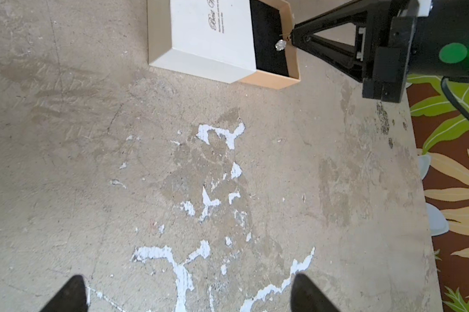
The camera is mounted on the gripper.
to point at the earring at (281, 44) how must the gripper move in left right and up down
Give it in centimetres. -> right by 9.5 centimetres; up by 2.5 centimetres
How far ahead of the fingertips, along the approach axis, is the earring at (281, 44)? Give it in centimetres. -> 25.6 centimetres
